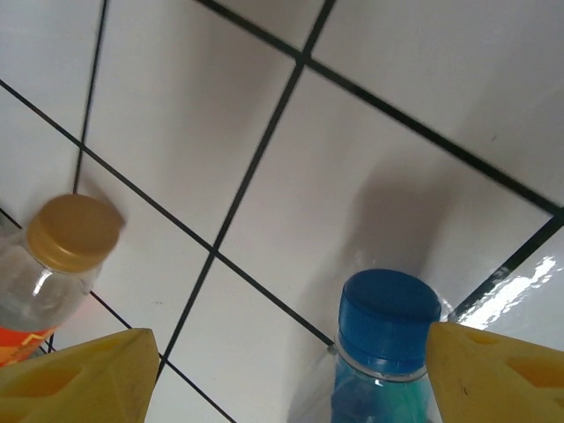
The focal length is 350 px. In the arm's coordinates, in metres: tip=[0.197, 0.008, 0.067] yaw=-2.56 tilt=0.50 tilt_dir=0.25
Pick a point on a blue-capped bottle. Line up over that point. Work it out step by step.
Blue-capped bottle: pixel (368, 379)
Where the gripper would land: (354, 259)
Error right in the picture ≈ 0.017 m
Error up in the picture ≈ -0.024 m
Picture right, in the arm's axes = (cos(yaw), sin(yaw)) = (cos(-2.56), sin(-2.56)) = (-0.836, -0.549)
Picture up, in the arm's axes = (-sin(yaw), cos(yaw)) = (0.549, -0.836)
Move = error right * picture right + error up * picture up = 0.017 * (-0.836, -0.549) + (-0.024) * (0.549, -0.836) = (-0.027, 0.011) m
New position = tip + move = (0.197, 0.008) + (-0.027, 0.011) = (0.170, 0.019) m
Distance to move = sqrt((-0.027)^2 + 0.011^2) = 0.029 m
Already lined up (within 0.02 m)? 0.029 >= 0.02, so no
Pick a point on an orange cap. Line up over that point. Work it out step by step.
Orange cap: pixel (73, 233)
Where the gripper would land: (354, 259)
Error right in the picture ≈ -0.131 m
Error up in the picture ≈ 0.004 m
Picture right, in the arm's axes = (cos(yaw), sin(yaw)) = (cos(-2.56), sin(-2.56)) = (-0.836, -0.549)
Picture up, in the arm's axes = (-sin(yaw), cos(yaw)) = (0.549, -0.836)
Move = error right * picture right + error up * picture up = -0.131 * (-0.836, -0.549) + 0.004 * (0.549, -0.836) = (0.112, 0.069) m
New position = tip + move = (0.197, 0.008) + (0.112, 0.069) = (0.309, 0.077) m
Distance to move = sqrt(0.112^2 + 0.069^2) = 0.132 m
Already lined up (within 0.02 m)? 0.132 >= 0.02, so no
